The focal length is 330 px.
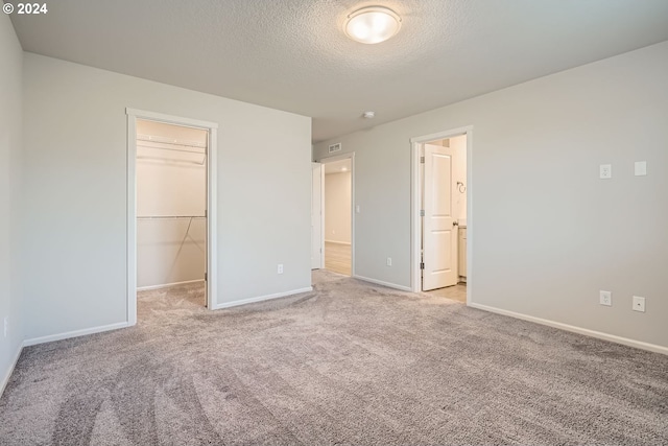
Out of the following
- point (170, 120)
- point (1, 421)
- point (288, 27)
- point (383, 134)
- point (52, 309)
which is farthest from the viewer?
point (383, 134)

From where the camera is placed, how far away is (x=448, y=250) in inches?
191

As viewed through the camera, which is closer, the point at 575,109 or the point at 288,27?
the point at 288,27

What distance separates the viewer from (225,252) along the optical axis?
150 inches

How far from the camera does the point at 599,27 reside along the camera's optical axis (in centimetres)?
230

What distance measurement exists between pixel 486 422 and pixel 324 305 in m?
2.35

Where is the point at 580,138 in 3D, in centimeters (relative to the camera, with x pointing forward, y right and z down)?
(293, 222, -76)

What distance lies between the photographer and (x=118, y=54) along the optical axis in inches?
107

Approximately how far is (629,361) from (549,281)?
2.94 ft

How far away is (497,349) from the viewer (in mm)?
2625

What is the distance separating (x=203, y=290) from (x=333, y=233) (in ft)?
22.2

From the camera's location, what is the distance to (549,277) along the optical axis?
10.4 ft

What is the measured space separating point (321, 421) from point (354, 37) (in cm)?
243

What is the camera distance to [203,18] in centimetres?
222

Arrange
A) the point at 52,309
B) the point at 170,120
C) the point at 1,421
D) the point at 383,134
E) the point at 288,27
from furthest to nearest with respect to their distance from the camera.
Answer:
the point at 383,134
the point at 170,120
the point at 52,309
the point at 288,27
the point at 1,421

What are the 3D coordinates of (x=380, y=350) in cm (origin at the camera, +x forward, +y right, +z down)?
(260, 37, 102)

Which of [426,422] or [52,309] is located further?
[52,309]

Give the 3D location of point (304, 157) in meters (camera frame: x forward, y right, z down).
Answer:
(4.49, -0.41, -0.91)

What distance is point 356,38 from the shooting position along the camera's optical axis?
229 cm

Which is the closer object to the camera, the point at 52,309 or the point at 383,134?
the point at 52,309

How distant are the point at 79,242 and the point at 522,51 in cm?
412

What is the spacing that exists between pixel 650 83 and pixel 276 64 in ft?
9.98

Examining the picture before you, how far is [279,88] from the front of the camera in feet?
11.3
